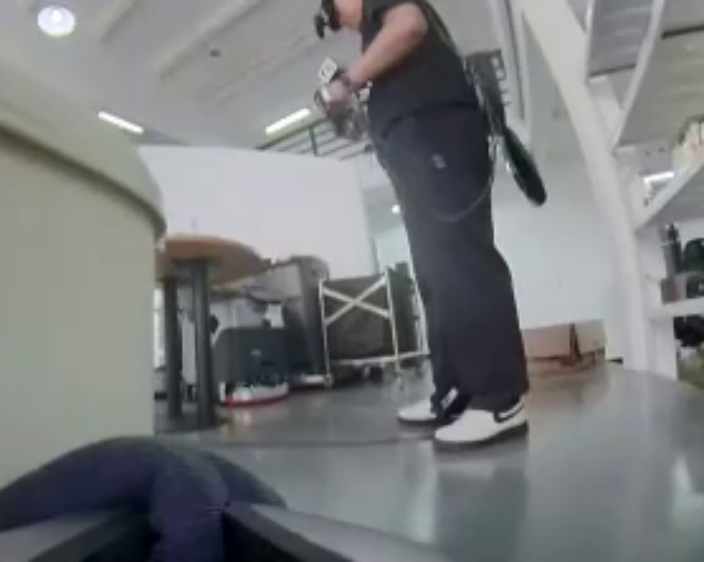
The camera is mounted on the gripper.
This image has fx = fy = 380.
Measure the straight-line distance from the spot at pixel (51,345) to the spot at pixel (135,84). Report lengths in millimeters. It comes to 8081 millimeters.
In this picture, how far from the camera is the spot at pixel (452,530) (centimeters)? 55.4 centimeters from the camera.
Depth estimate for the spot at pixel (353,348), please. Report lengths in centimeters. Somewhere near 269.7 centimeters.
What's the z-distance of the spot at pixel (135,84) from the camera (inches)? Roughly 240.9 inches from the viewpoint.
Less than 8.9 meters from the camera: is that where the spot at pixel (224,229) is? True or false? true
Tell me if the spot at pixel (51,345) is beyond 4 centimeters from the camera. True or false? true
